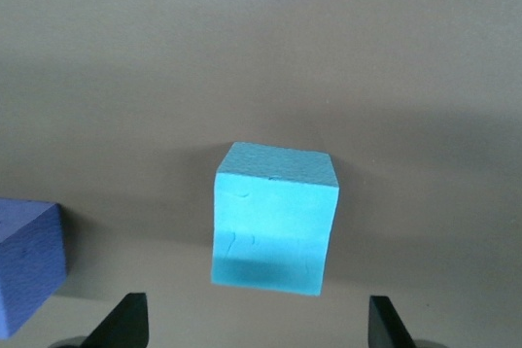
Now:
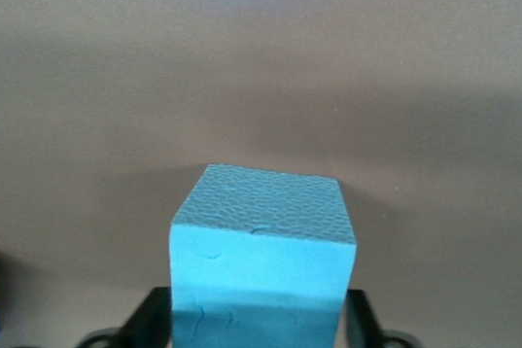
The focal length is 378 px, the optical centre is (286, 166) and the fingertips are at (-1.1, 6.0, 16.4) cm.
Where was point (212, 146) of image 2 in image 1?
[237, 128]
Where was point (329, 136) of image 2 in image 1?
[322, 121]
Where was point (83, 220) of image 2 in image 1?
[138, 185]
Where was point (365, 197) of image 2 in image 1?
[349, 167]
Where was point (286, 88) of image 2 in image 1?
[291, 86]
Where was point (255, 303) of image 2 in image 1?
[271, 229]
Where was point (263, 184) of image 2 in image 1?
[275, 154]
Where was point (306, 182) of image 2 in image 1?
[306, 154]
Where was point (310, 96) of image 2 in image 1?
[309, 92]
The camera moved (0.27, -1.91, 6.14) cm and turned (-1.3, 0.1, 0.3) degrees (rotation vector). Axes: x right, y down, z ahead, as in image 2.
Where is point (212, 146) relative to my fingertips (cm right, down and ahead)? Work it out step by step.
Match in image 1: (237, 128)
Lens distortion: small
With the camera's turn undone = (237, 128) rotated by (1.3, -0.1, -0.3) degrees = (236, 120)
Parallax in y = 120 - 146 = -26 px
Pixels from centre = 120 - 166 = -46 px
Depth = (focal length * move down - pixels from centre * move ahead) / parallax = (378 * (-1.91) - (-46) * 6.14) / (-26) = (-721.98 - (-282.44)) / (-26) = -439.54 / (-26) = 16.9 cm
Right of the camera = (x - centre x) * depth / focal length = (212 - 286) * 16.9 / 378 = -3.3 cm
Down from the camera = (y - centre y) * depth / focal length = (146 - 166) * 16.9 / 378 = -0.9 cm
From the fingertips = (right, down, depth) - fingertips = (-3.3, -0.9, 16.9) - (-1.1, 6.0, 16.4) = (-2.2, -6.9, 0.5) cm
Would the fingertips close on that exact spot? no
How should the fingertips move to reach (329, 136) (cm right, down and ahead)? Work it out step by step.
Match in image 1: (322, 121)
Lens distortion: small
With the camera's turn undone = (322, 121) rotated by (1.3, -0.1, -0.3) degrees = (321, 112)
Parallax in y = 112 - 136 = -24 px
Pixels from centre = 112 - 166 = -54 px
Depth = (focal length * move down - pixels from centre * move ahead) / parallax = (378 * (-1.91) - (-54) * 6.14) / (-24) = (-721.98 - (-331.56)) / (-24) = -390.42 / (-24) = 16.3 cm
Right of the camera = (x - centre x) * depth / focal length = (329 - 286) * 16.3 / 378 = 1.9 cm
Down from the camera = (y - centre y) * depth / focal length = (136 - 166) * 16.3 / 378 = -1.3 cm
From the fingertips = (right, down, depth) - fingertips = (1.9, -1.3, 16.3) - (-1.1, 6.0, 16.4) = (3.0, -7.3, -0.1) cm
Would the fingertips close on that exact spot? no
